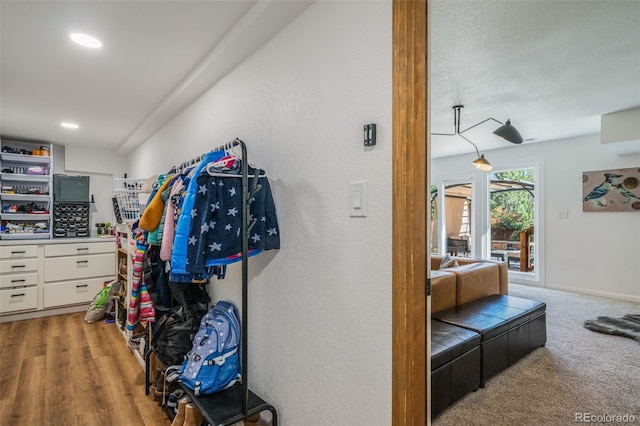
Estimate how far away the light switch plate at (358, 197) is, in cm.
130.3
